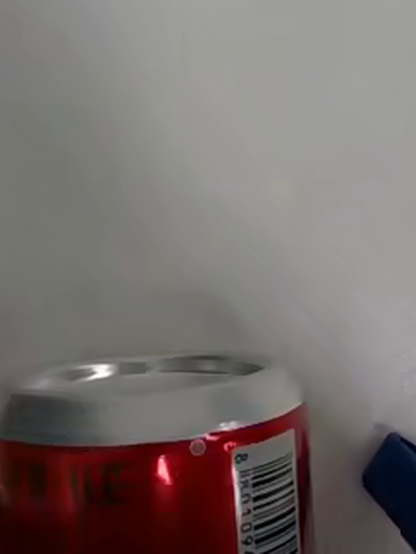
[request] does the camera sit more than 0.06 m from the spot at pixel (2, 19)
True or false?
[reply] True
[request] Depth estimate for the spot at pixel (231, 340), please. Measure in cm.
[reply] About 13.9 cm
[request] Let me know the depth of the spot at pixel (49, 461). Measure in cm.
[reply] About 8.9 cm
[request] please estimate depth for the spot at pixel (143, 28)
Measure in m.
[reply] About 0.138 m
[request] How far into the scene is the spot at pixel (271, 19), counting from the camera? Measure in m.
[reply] About 0.139 m
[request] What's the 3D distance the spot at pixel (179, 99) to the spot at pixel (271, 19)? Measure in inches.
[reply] About 1.0 in
